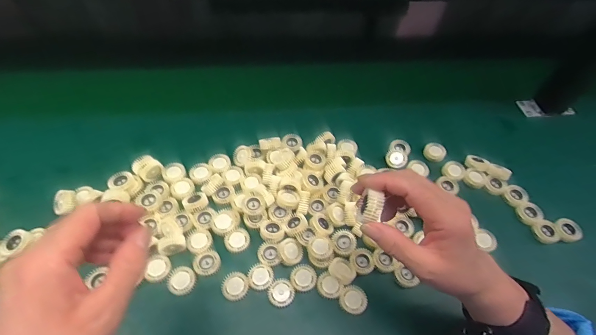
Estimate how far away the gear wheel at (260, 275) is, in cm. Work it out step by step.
Endpoints: (260, 263), (260, 290)
Actual size ~ 3.2 cm
Size in the image = 290 - 263 = 27 px
Focal length ~ 310 px
Distance from the camera = focal length * actual size / size in the image = 310 * 3.2 / 27 = 36.7 cm
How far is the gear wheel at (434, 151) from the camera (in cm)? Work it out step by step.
Endpoints: (422, 152), (446, 152)
Actual size ~ 3.9 cm
Size in the image = 446 - 422 = 24 px
Distance from the camera = focal length * actual size / size in the image = 310 * 3.9 / 24 = 50.4 cm
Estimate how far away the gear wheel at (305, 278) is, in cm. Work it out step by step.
Endpoints: (303, 264), (303, 292)
Actual size ~ 3.4 cm
Size in the image = 292 - 264 = 28 px
Distance from the camera = focal length * actual size / size in the image = 310 * 3.4 / 28 = 37.6 cm
